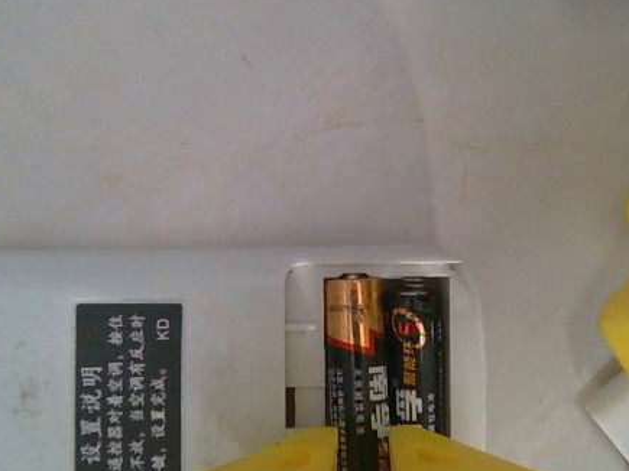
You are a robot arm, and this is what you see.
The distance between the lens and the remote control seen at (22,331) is 4 in.
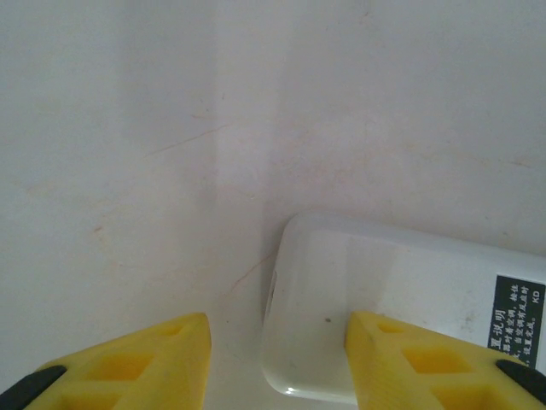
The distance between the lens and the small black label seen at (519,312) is 4 in.
